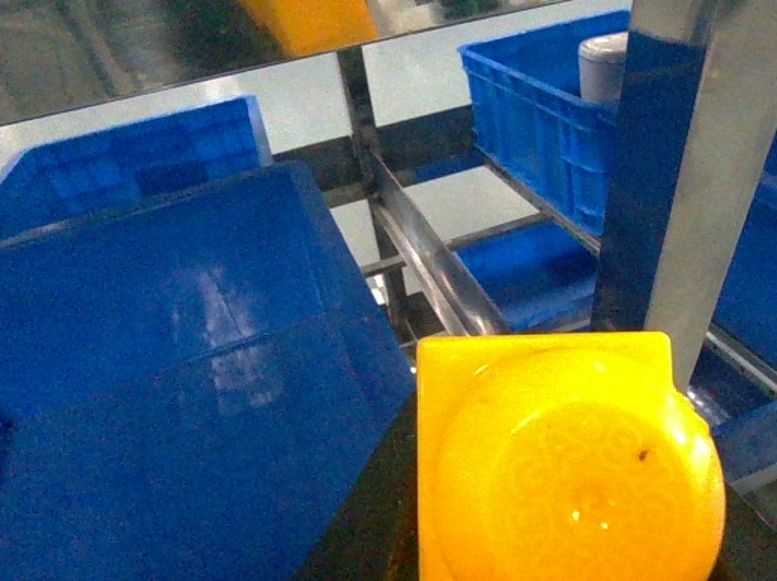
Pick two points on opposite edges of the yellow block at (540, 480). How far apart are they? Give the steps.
True size ≈ 3.5 cm
Edge pixels: (418, 480), (723, 480)
Size in pixels = 723 − 418 = 305 px
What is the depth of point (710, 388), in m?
0.60
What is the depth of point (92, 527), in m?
0.46
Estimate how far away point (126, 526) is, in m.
0.46
